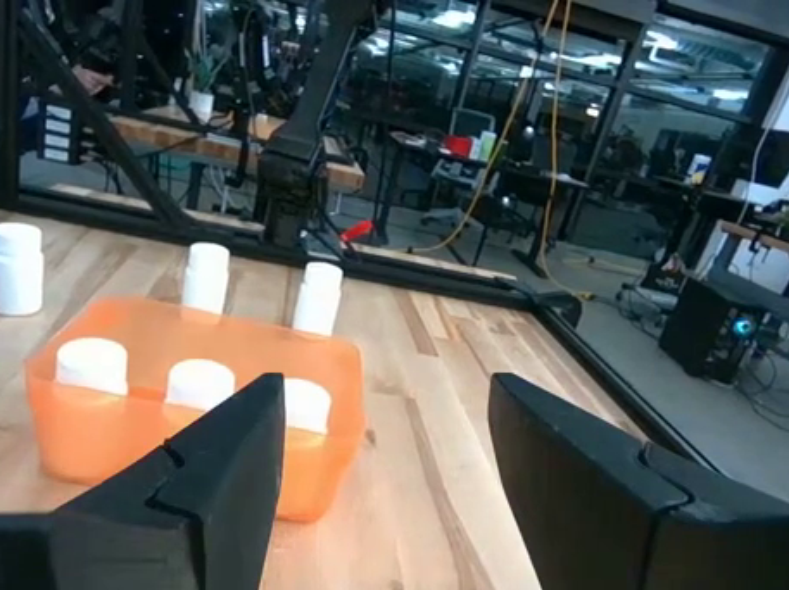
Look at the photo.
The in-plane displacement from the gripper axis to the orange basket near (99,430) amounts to 14 cm left and 11 cm down.
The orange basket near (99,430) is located 24 cm from the end effector's fingertips.
